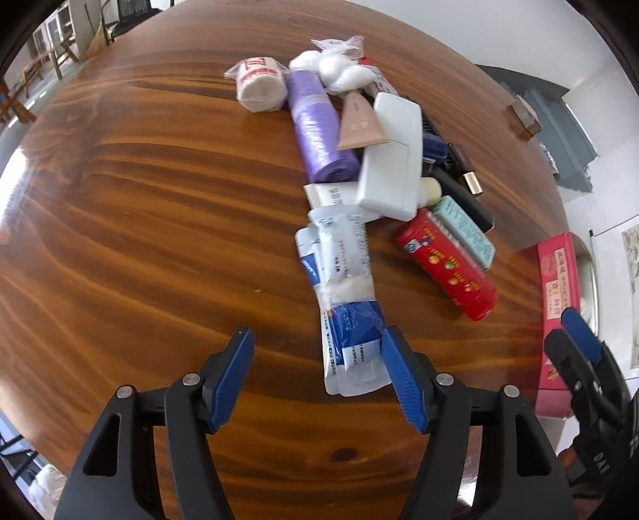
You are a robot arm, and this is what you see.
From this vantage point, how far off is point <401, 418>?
Its depth is about 5.5 in.
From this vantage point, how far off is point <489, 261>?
Its depth is about 6.4 in.
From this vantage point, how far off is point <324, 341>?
Its depth is about 4.8 in.
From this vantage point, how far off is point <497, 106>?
Its depth is about 13.4 in.
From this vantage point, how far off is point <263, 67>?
Its depth is about 5.5 in.
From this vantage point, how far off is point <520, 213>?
Its depth is about 9.3 in.
